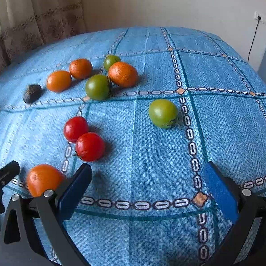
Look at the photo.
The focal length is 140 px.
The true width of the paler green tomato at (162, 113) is 28 mm.
